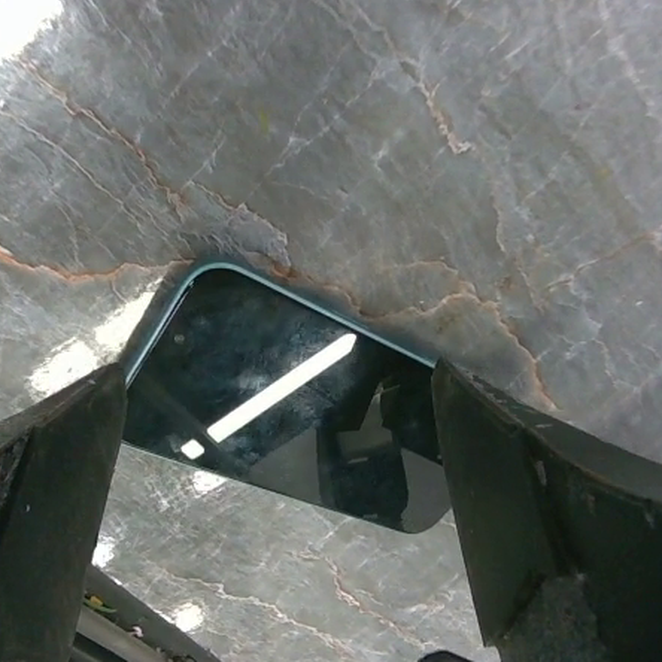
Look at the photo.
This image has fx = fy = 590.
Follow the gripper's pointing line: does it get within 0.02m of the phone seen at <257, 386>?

Nope

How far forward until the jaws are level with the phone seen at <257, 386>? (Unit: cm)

2.0

